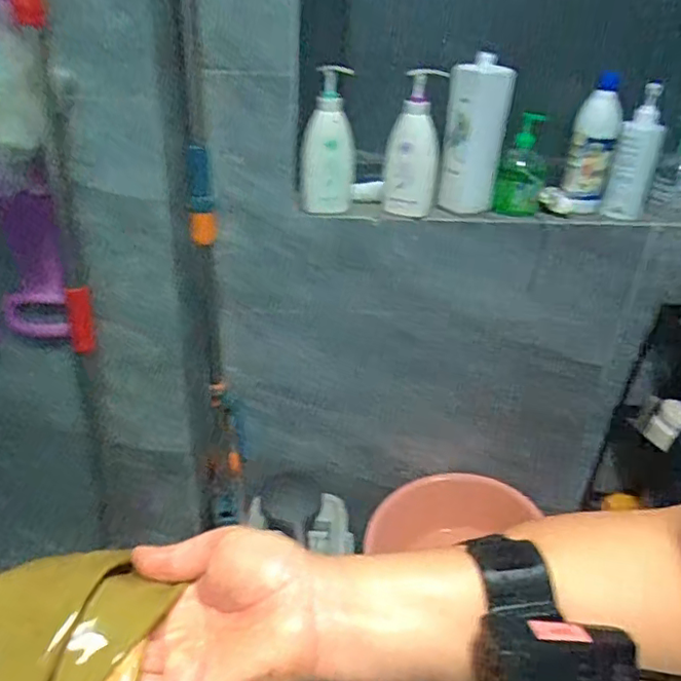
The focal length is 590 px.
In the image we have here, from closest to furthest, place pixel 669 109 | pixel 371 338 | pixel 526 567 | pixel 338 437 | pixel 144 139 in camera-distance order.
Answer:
pixel 526 567 → pixel 144 139 → pixel 669 109 → pixel 371 338 → pixel 338 437

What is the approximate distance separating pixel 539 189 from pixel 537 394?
0.451m

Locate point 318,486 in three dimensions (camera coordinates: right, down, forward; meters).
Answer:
(-0.048, 0.324, 1.316)

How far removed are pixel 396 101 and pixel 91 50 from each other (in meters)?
0.458

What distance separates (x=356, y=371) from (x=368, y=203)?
0.342 m

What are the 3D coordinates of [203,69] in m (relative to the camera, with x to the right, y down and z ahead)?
(-0.194, -0.386, 0.838)

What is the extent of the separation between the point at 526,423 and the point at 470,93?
706mm

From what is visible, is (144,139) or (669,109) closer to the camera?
(144,139)

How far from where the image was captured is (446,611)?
11.52 inches

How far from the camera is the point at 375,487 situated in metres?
1.335

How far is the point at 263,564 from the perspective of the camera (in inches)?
12.01

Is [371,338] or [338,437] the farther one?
[338,437]

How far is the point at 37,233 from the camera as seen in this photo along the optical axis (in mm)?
678

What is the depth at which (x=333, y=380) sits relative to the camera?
46.91 inches

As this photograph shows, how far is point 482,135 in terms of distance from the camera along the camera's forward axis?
915 mm

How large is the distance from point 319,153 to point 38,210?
0.465 metres

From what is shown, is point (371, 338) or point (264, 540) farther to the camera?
point (371, 338)

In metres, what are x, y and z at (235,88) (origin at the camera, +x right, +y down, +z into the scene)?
(-0.154, -0.370, 0.866)

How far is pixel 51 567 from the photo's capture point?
0.301 metres

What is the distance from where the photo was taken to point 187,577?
1.045ft

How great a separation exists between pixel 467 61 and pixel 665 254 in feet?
1.628

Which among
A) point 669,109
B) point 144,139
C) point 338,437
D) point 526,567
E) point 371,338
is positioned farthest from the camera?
point 338,437

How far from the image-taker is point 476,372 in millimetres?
1193
